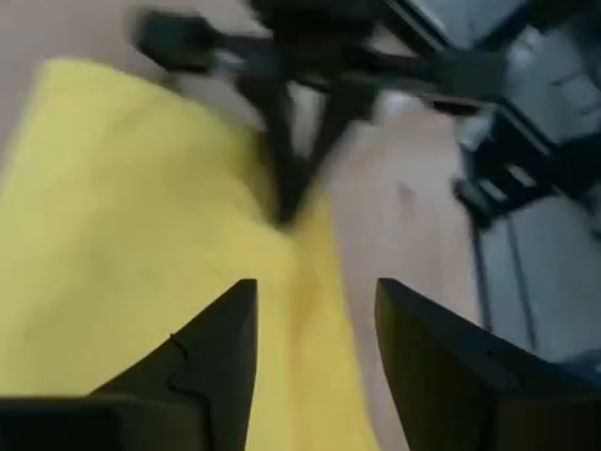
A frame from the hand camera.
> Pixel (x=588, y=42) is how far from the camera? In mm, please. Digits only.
4436
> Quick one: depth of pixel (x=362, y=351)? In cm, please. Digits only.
26
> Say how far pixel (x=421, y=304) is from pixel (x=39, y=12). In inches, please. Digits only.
10
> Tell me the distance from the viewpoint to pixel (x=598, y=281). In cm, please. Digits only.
325
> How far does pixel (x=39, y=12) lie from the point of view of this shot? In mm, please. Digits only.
227
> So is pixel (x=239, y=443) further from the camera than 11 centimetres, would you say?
no
